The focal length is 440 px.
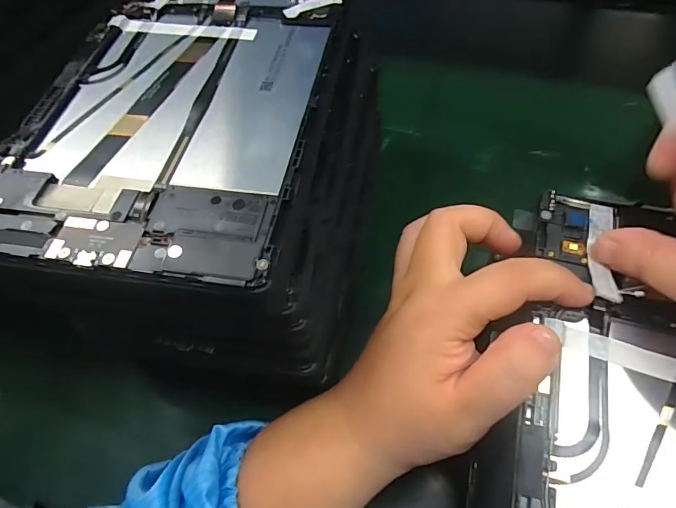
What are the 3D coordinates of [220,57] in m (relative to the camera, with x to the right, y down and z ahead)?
(-0.067, -0.112, 0.245)

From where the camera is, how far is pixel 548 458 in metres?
0.16

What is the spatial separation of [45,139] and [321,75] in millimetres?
144

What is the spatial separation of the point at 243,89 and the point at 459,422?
189mm

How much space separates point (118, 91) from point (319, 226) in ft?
0.43

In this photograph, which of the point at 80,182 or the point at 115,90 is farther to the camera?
the point at 115,90

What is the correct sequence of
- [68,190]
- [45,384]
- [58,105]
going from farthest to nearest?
[45,384]
[58,105]
[68,190]

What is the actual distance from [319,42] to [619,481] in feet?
0.80

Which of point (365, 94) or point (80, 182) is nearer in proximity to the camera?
point (80, 182)

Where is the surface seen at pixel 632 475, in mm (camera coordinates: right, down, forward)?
(106, 79, 160)

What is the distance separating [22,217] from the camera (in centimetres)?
19.0

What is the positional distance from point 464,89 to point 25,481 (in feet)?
2.46

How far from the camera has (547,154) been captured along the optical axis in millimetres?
401

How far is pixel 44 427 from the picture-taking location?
0.58m

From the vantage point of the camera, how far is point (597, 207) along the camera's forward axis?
0.694 feet

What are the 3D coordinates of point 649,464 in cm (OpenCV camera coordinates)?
(11.3, 7.6, 16.2)

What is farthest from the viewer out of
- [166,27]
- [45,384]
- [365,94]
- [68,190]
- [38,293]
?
[45,384]

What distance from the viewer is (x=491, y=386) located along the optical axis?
16.8 centimetres

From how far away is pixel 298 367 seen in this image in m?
0.24

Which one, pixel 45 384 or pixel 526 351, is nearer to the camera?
pixel 526 351

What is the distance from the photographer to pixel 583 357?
0.593 feet

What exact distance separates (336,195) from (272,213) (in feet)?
0.28

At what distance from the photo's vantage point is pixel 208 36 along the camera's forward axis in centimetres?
25.5
